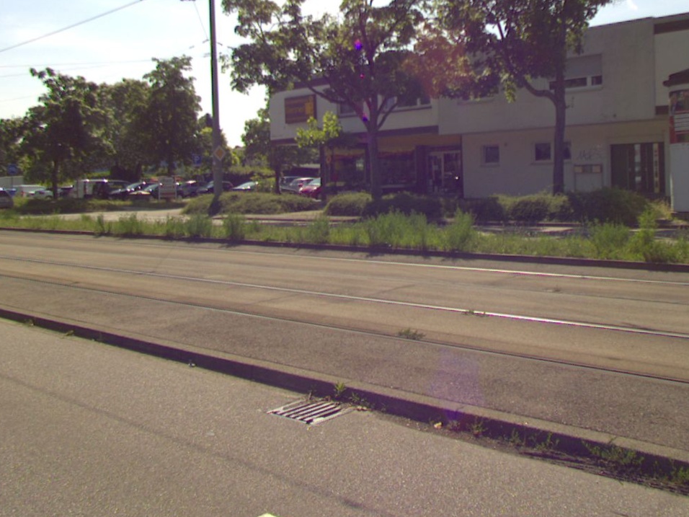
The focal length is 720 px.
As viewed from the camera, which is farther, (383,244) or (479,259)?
(383,244)

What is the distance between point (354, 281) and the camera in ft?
34.8

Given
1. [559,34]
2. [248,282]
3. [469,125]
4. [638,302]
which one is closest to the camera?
[638,302]

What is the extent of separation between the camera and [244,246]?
54.2 ft

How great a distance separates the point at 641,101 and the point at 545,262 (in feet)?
60.5

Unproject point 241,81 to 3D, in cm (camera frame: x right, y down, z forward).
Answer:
(-385, -649, 2664)

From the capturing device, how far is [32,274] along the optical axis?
43.2 ft

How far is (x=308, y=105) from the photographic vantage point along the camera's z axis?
3895 cm

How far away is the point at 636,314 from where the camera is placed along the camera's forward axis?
7.38 meters

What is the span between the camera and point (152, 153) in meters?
49.0

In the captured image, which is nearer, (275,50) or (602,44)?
(275,50)

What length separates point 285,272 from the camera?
11908mm

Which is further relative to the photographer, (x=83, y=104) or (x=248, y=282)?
(x=83, y=104)

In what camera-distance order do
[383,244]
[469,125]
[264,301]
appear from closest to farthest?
[264,301] < [383,244] < [469,125]

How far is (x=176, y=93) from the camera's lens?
4804 cm

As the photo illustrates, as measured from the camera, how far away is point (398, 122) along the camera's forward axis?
35.1 m

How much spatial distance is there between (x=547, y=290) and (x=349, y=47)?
17.4 meters

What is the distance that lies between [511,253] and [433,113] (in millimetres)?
22427

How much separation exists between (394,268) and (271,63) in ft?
49.9

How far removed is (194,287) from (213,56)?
2552 cm

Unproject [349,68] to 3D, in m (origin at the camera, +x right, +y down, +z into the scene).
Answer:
(0.22, -6.72, 25.61)

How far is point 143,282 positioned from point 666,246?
7.97 meters

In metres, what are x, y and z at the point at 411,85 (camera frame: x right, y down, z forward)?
(2.42, -6.09, 25.50)
